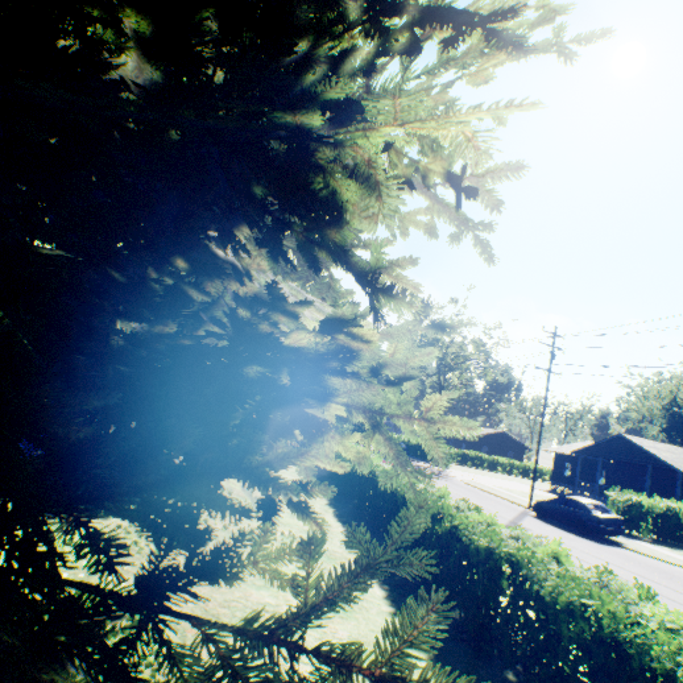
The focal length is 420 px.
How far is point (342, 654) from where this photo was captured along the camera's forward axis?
1.50 metres

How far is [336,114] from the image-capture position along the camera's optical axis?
12.5 ft

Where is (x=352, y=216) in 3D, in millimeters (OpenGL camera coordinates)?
(74, 734, -2535)

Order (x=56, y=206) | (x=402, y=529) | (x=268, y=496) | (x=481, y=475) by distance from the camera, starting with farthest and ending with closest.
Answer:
(x=481, y=475)
(x=56, y=206)
(x=268, y=496)
(x=402, y=529)

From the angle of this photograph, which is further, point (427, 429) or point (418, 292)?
point (418, 292)

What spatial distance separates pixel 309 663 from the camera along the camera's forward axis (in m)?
5.30

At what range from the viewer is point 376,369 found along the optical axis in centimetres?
449

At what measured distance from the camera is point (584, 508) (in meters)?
20.0

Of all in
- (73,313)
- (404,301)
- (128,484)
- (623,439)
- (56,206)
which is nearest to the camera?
(128,484)

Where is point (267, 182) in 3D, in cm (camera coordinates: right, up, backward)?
(-48, 104, -287)

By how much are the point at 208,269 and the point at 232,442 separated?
1.68 metres

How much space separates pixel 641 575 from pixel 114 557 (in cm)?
1768

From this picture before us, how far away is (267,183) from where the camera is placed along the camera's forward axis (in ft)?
9.77

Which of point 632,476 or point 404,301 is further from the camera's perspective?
point 632,476

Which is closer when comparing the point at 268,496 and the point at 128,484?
the point at 128,484

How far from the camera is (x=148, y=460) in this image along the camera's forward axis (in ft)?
7.00

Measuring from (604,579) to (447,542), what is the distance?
3459mm

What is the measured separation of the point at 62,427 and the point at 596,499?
42224 mm

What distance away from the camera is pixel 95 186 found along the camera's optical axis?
4223mm

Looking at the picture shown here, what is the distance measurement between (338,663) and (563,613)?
4949mm

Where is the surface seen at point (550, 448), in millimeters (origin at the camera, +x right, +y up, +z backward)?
(25112, -12921, -48397)

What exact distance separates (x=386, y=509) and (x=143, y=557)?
653 centimetres

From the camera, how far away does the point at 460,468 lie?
5222 cm
